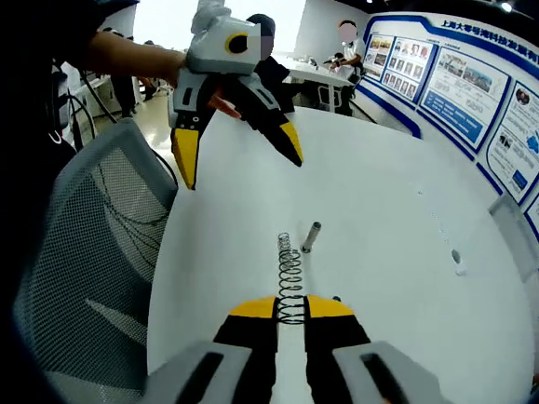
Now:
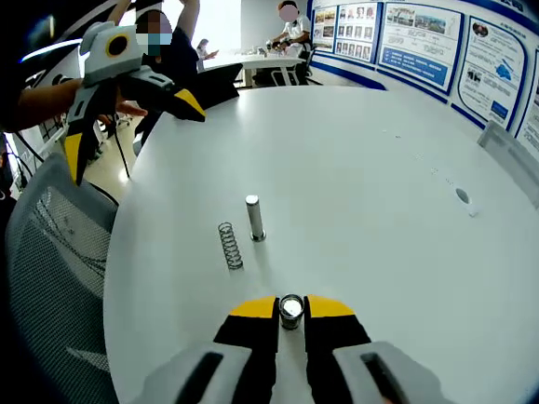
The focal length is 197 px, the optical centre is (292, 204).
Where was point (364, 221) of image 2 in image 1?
[379, 257]
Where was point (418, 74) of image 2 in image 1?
[454, 125]
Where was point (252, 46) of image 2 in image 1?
[305, 54]
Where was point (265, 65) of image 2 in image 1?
[315, 79]
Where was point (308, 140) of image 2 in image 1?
[350, 178]
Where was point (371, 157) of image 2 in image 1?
[395, 207]
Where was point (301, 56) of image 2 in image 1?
[350, 79]
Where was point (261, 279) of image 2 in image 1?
[304, 280]
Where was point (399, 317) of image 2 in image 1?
[387, 329]
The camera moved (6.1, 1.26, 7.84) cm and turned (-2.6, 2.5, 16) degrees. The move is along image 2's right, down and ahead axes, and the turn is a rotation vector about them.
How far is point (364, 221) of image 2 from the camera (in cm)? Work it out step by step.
In image 1: (379, 257)
Lens distortion: too large to triangulate
Estimated depth ≈ 23.4 cm
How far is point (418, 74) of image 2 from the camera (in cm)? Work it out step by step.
In image 1: (454, 125)
Lens distortion: too large to triangulate
Estimated depth ≈ 156.0 cm
